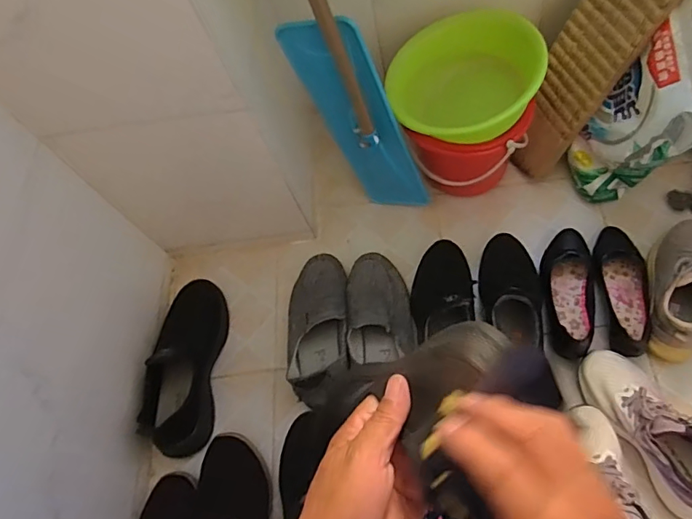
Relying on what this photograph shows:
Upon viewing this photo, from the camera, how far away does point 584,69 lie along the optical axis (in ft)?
2.484

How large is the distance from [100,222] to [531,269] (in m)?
0.660

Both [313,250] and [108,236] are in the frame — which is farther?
[313,250]

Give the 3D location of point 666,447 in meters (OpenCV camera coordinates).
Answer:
(0.451, 0.265, 0.630)

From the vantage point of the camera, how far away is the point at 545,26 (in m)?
0.857

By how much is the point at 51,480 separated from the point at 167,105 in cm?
45.7

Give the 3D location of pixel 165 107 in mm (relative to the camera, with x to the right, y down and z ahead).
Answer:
(-215, -189, 678)

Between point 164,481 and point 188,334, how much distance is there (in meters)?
0.209

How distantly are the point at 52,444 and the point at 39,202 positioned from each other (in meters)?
0.281

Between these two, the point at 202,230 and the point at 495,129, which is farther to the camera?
the point at 202,230

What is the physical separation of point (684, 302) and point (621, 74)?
0.368 m

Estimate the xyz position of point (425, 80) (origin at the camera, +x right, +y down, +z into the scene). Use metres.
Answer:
(0.136, -0.296, 0.819)

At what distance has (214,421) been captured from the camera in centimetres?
81.8

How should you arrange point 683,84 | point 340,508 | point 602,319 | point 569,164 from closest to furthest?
1. point 340,508
2. point 683,84
3. point 602,319
4. point 569,164

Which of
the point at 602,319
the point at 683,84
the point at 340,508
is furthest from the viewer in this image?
the point at 602,319

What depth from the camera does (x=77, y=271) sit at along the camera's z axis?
0.701 m

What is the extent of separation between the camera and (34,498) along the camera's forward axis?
613 millimetres

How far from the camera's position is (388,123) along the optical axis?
743 mm

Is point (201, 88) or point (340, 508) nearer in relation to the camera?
point (340, 508)

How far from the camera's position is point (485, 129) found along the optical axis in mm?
732

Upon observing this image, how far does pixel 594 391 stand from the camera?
0.680m

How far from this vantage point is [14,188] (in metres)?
0.644

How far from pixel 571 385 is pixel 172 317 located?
0.642m
